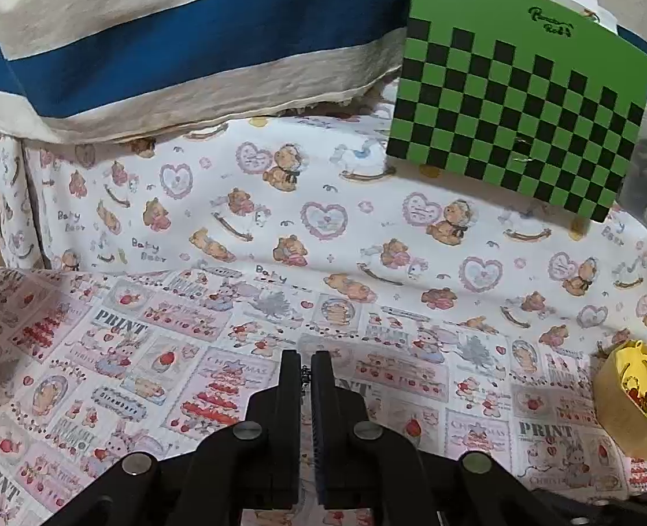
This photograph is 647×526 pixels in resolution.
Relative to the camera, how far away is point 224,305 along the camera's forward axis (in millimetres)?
288

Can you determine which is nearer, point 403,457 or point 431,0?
point 403,457

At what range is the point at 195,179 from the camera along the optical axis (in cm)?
27.7

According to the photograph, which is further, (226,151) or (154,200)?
(154,200)

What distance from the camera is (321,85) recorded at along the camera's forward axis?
0.255 m

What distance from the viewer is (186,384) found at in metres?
0.215

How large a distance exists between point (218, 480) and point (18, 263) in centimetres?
52.1

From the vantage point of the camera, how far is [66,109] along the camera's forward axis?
0.218 m

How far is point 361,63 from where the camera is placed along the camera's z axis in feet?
0.825

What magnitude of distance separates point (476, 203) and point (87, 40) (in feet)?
1.035

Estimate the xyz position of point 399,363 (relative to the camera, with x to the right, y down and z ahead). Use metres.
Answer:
(0.057, 0.074, 0.253)

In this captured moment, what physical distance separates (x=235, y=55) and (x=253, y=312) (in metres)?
0.200

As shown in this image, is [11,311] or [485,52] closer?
[485,52]

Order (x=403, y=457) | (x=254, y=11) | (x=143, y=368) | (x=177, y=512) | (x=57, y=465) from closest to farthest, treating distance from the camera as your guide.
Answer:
(x=177, y=512), (x=403, y=457), (x=57, y=465), (x=254, y=11), (x=143, y=368)

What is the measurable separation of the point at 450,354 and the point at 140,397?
9.22 inches

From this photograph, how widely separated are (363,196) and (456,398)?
0.538 feet

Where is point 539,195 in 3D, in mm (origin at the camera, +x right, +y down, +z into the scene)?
(149, -46, 209)

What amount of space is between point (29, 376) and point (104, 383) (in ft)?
0.231

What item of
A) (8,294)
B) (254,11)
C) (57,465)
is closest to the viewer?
(57,465)

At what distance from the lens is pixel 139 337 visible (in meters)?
0.244

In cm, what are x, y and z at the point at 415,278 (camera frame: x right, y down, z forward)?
(7.5, 1.3, 28.3)

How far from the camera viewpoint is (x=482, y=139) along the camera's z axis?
0.199 metres

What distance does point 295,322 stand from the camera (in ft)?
0.916
